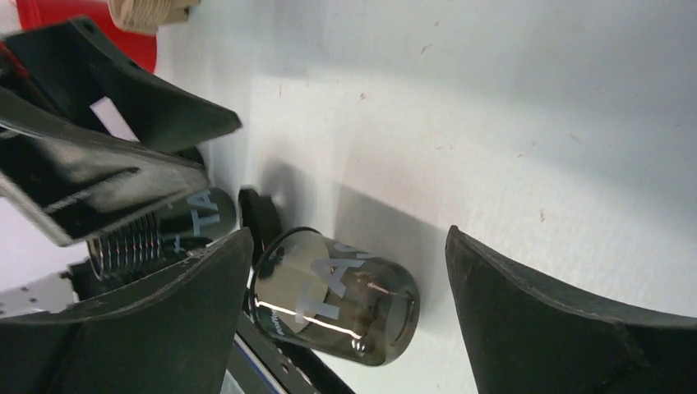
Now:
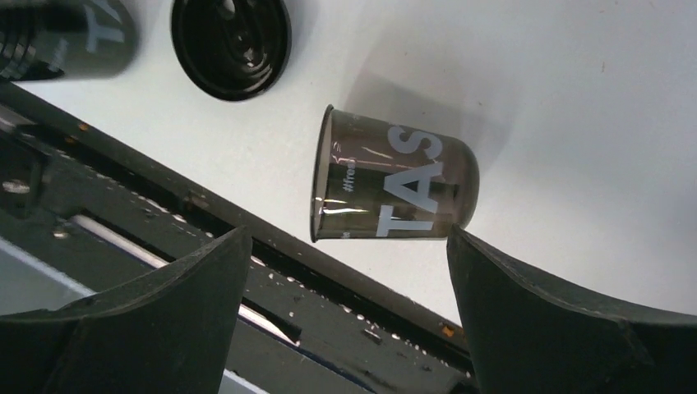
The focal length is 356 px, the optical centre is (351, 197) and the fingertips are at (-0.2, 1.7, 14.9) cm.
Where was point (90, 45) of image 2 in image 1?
[195, 232]
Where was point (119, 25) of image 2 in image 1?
[216, 211]
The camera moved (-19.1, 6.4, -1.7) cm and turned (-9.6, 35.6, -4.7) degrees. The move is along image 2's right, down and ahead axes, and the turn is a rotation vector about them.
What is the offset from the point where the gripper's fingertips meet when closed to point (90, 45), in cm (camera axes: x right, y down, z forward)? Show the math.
Match in image 1: (195, 232)
Lens distortion: small
With the camera's turn undone = (195, 232) rotated by (9.6, -35.6, 4.7) degrees = (-250, 136)
Parallax in x = -250 − 90 = -340 px
Pixels from centre = -250 − 351 = -601 px
Depth = (focal length × move right − pixels from centre × move ahead) ÷ parallax = (356 × (-19.1) − (-601) × (-1.7)) ÷ (-340) = (-6799.6 − 1021.7) ÷ (-340) = -7821.3 ÷ (-340) = 23.0 cm
Right of the camera ≈ -17.2 cm
Down from the camera ≈ -10.0 cm
Offset = (right, down, depth) − fingertips = (-17.2, -10.0, 23.0) − (-0.2, 1.7, 14.9) = (-17.0, -11.7, 8.1) cm
Between the fingers? no
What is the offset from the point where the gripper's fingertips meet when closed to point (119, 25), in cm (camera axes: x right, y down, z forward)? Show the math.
Match in image 1: (216, 211)
Lens distortion: small
With the camera's turn undone = (216, 211) rotated by (9.6, -35.6, 4.7) degrees = (-189, 104)
Parallax in x = -189 − 119 = -308 px
Pixels from centre = -189 − 351 = -540 px
Depth = (focal length × move right − pixels from centre × move ahead) ÷ parallax = (356 × (-19.1) − (-540) × (-1.7)) ÷ (-308) = (-6799.6 − 918) ÷ (-308) = -7717.6 ÷ (-308) = 25.1 cm
Right of the camera ≈ -16.6 cm
Down from the camera ≈ -12.4 cm
Offset = (right, down, depth) − fingertips = (-16.6, -12.4, 25.1) − (-0.2, 1.7, 14.9) = (-16.4, -14.1, 10.2) cm
Between the fingers? no
